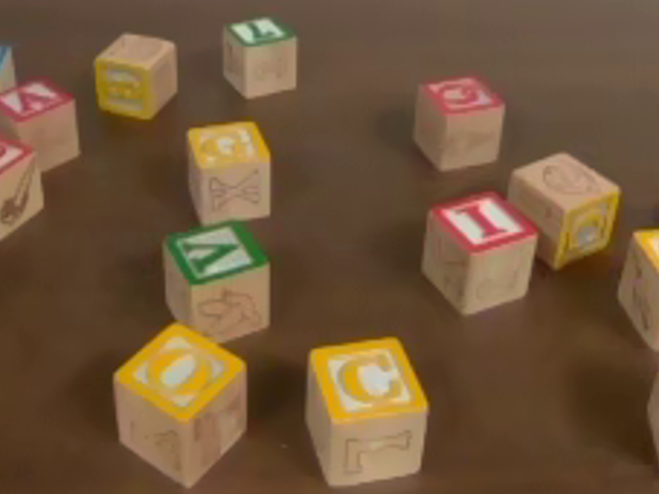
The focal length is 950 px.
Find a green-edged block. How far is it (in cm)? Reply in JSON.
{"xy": [213, 251], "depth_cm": 34.0}
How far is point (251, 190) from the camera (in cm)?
40.1
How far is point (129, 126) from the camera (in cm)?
47.7
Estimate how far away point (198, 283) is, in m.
0.325
